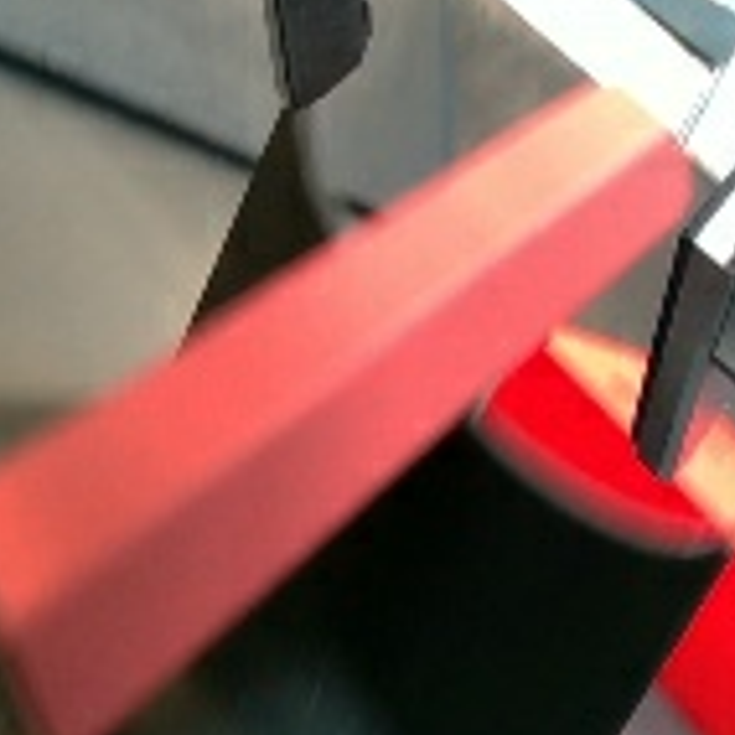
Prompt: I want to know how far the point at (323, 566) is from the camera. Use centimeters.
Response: 17.4

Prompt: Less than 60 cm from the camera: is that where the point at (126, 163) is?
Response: yes

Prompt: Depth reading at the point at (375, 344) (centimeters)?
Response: 12.6

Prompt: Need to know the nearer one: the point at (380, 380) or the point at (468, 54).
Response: point at (380, 380)

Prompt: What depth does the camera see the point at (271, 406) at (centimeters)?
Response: 11.7

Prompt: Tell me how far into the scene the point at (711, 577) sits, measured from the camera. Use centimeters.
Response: 13.3

